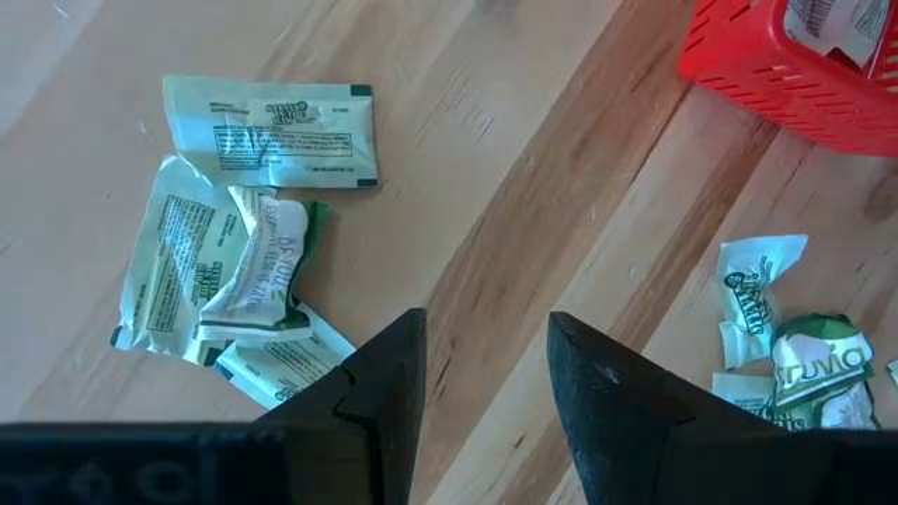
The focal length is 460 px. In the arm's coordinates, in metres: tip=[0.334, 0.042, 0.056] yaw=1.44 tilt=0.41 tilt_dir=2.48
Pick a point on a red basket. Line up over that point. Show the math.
Red basket: at (834, 104)
Spot straight below the gripper: (446, 309)
Gap right in the image ≈ 0.124 m
Gap up in the image ≈ 0.070 m
Image right, in the arm's axes = (cos(yaw), sin(yaw)) = (cos(1.44), sin(1.44)) = (0.130, 0.991)
Image up, in the arm's axes = (-sin(yaw), cos(yaw)) = (-0.991, 0.130)
Move = gap right · image right + gap up · image up = 0.124 · (0.130, 0.991) + 0.070 · (-0.991, 0.130) = (-0.053, 0.132) m
Target = tip + move = (0.334, 0.042) + (-0.053, 0.132) = (0.281, 0.174) m
Distance to move = √((-0.053)² + 0.132²) = 0.142 m
Lined up before the move (within 0.02 m)? 0.142 ≥ 0.02, so no
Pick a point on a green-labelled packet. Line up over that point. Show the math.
Green-labelled packet: at (821, 355)
Spot straight below the gripper: (446, 309)
Gap right in the image ≈ 0.165 m
Gap up in the image ≈ -0.024 m
Image right, in the arm's axes = (cos(yaw), sin(yaw)) = (cos(1.44), sin(1.44)) = (0.130, 0.991)
Image up, in the arm's axes = (-sin(yaw), cos(yaw)) = (-0.991, 0.130)
Move = gap right · image right + gap up · image up = 0.165 · (0.130, 0.991) + (-0.024) · (-0.991, 0.130) = (0.045, 0.160) m
Target = tip + move = (0.334, 0.042) + (0.045, 0.160) = (0.379, 0.202) m
Distance to move = √(0.045² + 0.160²) = 0.166 m
Lined up before the move (within 0.02 m)? 0.166 ≥ 0.02, so no
